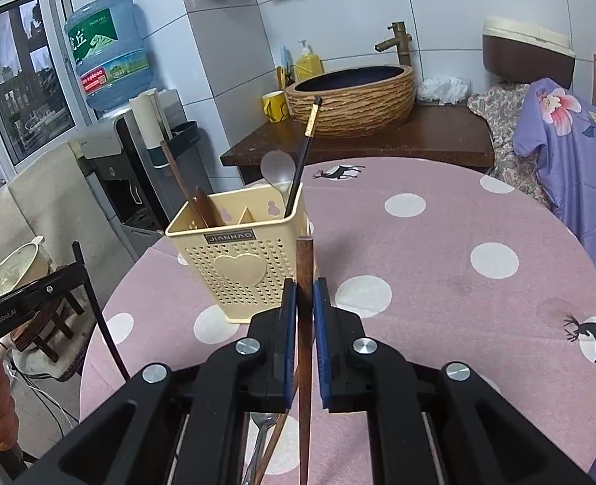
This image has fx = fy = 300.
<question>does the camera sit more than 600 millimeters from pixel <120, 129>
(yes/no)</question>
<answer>yes</answer>
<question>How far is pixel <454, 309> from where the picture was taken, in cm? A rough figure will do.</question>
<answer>Depth: 31 centimeters.</answer>
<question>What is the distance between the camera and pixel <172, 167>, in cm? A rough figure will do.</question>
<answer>About 32 centimeters.</answer>
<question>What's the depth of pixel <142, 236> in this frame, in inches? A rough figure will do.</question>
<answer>41 inches.</answer>
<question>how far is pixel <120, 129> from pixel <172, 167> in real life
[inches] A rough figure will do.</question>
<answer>They're about 24 inches apart.</answer>
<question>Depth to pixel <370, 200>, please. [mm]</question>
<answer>Looks like 517 millimeters.</answer>
